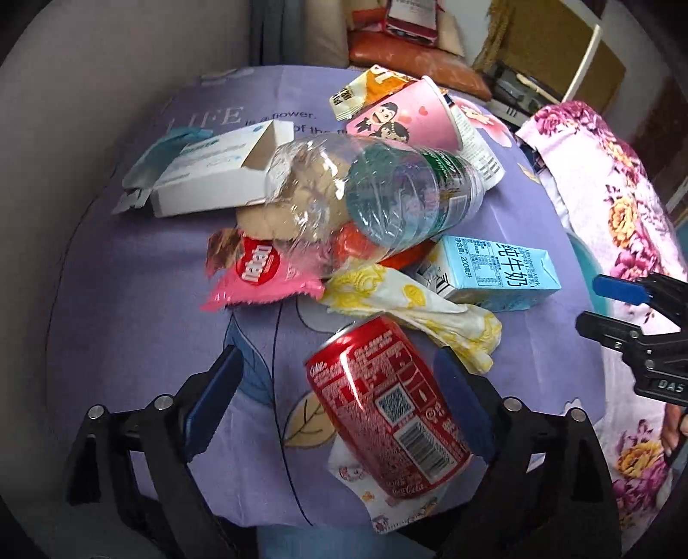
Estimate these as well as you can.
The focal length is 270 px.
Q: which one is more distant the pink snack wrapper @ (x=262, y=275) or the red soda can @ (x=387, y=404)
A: pink snack wrapper
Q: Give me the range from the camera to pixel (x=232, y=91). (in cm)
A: 29.4
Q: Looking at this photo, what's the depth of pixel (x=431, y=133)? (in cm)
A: 17.2
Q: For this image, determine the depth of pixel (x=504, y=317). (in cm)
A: 19.4
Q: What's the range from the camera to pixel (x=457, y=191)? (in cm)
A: 13.6
